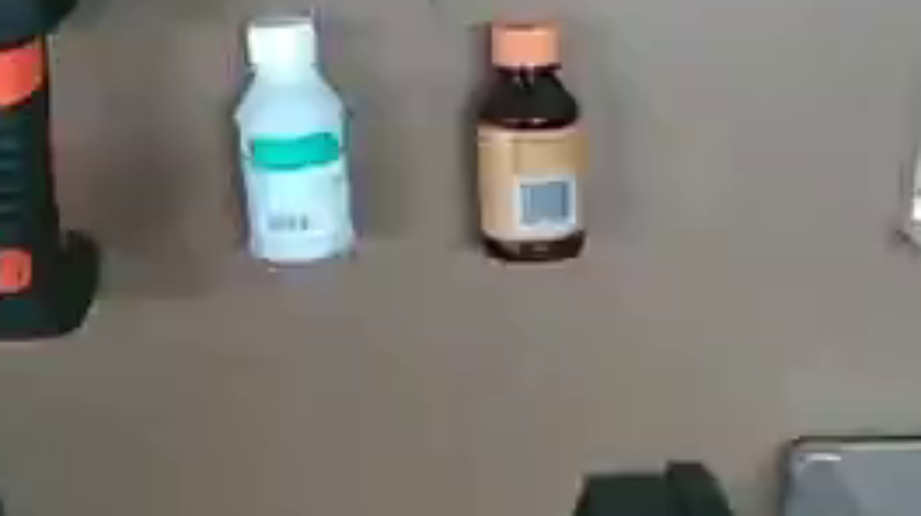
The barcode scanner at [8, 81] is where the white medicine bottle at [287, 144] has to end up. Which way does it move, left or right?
left
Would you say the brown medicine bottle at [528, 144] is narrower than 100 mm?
yes
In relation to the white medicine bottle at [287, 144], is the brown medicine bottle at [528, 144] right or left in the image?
right
